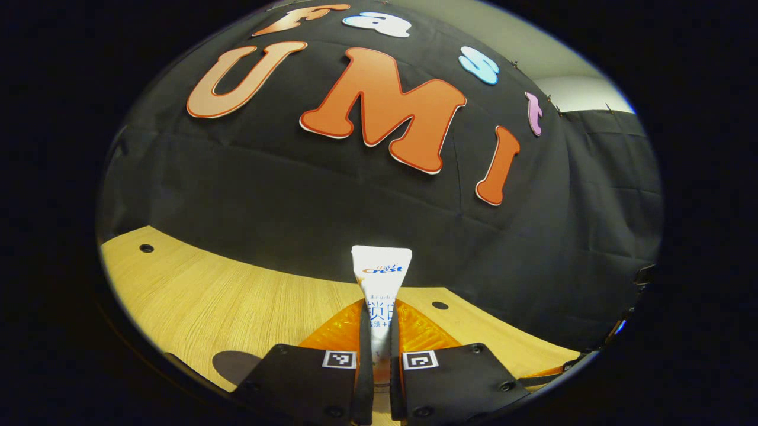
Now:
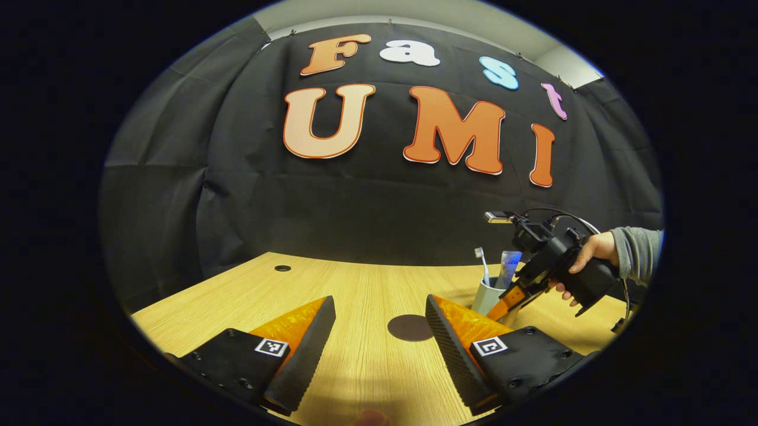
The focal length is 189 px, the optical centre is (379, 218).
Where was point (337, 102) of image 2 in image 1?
[258, 58]
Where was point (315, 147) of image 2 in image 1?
[207, 105]
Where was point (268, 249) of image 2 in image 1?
[148, 222]
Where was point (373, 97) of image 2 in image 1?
[299, 54]
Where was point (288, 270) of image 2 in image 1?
[150, 252]
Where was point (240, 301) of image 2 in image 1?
out of view
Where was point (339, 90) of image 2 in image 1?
[268, 46]
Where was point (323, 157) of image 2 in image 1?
[209, 116]
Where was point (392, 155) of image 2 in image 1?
[285, 121]
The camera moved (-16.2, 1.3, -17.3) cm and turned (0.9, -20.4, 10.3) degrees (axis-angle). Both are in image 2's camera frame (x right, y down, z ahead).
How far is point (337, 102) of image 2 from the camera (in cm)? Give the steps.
Match in image 1: (258, 58)
Lens distortion: too large to triangulate
Depth: about 51.4 cm
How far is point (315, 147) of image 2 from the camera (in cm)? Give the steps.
Match in image 1: (207, 105)
Lens distortion: too large to triangulate
Depth: about 55.7 cm
